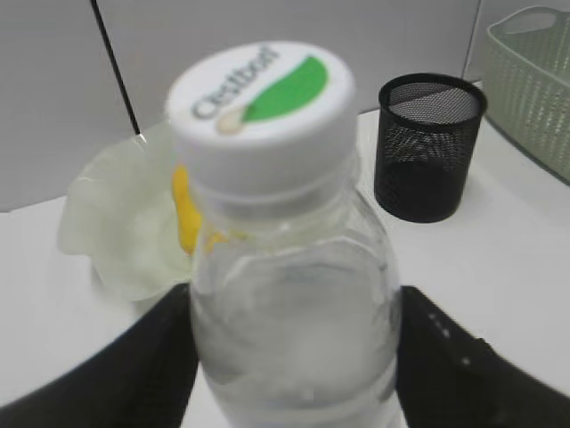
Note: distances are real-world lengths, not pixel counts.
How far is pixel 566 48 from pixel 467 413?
57.3 centimetres

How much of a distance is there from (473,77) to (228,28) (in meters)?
0.331

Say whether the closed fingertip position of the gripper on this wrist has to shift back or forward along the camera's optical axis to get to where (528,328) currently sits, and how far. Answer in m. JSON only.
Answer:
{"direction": "forward", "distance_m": 0.187}

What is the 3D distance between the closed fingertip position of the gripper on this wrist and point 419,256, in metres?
0.262

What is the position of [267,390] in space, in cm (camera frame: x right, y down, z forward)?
(-0.4, 4.1, 9.5)

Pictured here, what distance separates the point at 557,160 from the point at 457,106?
0.417 ft

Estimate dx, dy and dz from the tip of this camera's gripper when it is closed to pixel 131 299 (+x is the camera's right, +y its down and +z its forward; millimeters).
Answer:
(-100, 29, 160)

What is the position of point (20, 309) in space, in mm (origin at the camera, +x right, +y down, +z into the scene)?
(-205, 86, 343)

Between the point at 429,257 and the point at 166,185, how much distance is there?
246mm

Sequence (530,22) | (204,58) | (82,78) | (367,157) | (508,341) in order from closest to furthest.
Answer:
(508,341)
(82,78)
(204,58)
(367,157)
(530,22)

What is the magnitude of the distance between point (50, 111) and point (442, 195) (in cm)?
34.7

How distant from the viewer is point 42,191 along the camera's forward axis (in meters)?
0.428

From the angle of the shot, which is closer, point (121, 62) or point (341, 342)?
point (341, 342)

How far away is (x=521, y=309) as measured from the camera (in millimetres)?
318

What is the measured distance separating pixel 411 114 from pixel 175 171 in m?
0.209

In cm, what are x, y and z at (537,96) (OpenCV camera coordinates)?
(23.3, -9.4, 40.8)

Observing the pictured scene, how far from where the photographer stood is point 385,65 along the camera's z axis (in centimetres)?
49.9

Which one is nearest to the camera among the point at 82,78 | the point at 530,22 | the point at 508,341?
the point at 508,341

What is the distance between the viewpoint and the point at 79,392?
0.229 ft

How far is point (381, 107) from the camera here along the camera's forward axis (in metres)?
0.355

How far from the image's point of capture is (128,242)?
0.369 m

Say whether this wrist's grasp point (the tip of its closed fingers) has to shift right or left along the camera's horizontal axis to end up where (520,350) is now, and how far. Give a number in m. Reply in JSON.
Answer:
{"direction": "right", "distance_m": 0.155}

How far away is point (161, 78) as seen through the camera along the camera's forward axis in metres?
0.408

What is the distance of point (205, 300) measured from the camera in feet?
0.319

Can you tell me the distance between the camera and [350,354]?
0.312 feet

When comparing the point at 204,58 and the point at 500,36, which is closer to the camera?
the point at 204,58
